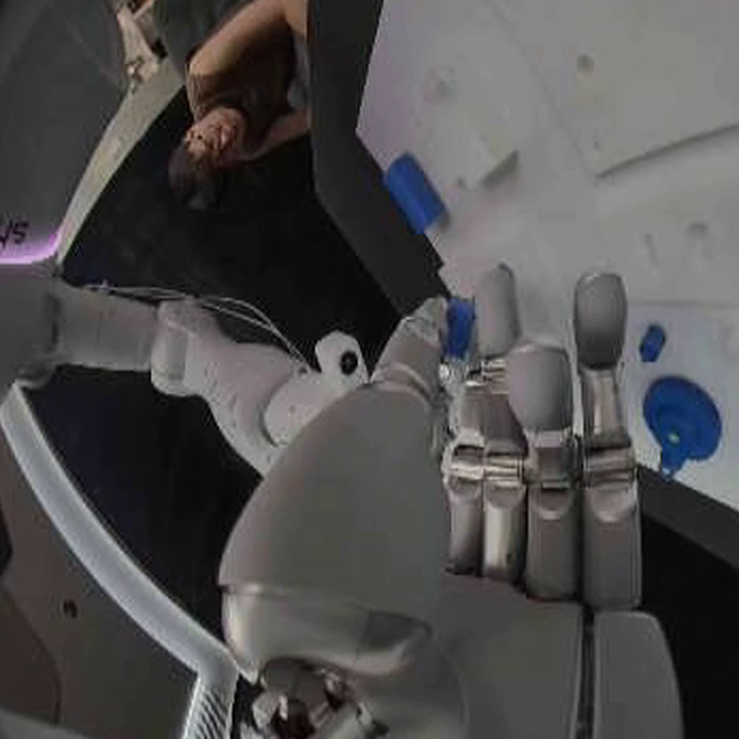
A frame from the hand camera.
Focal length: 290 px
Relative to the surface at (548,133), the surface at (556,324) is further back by 7.5 centimeters.
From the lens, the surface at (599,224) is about 11.8 centimeters away.
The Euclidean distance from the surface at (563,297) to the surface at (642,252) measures 7.4 centimeters.
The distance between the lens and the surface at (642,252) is 9.9 centimeters.
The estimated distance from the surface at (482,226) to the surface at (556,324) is 8.7 centimeters.
